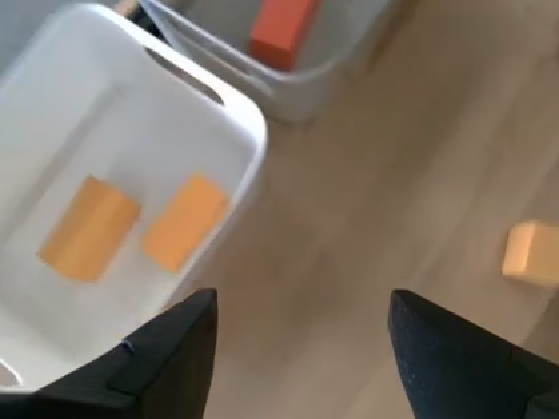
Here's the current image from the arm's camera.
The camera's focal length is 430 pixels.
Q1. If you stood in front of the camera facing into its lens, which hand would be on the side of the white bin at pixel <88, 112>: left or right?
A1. Right.

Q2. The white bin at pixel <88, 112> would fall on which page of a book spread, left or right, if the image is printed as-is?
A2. Left.

